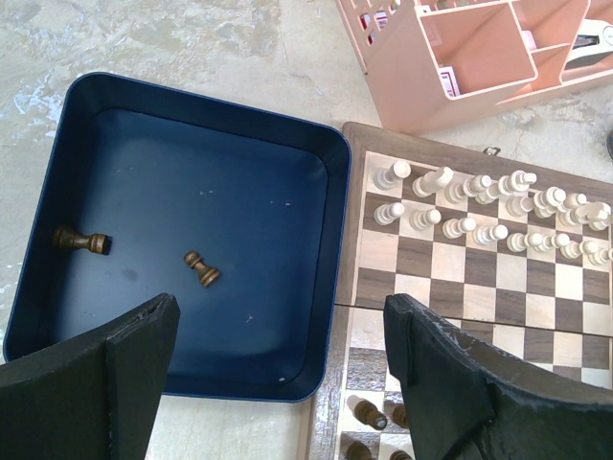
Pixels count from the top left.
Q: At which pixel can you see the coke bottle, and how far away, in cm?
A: coke bottle not found
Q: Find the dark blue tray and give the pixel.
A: (331, 191)
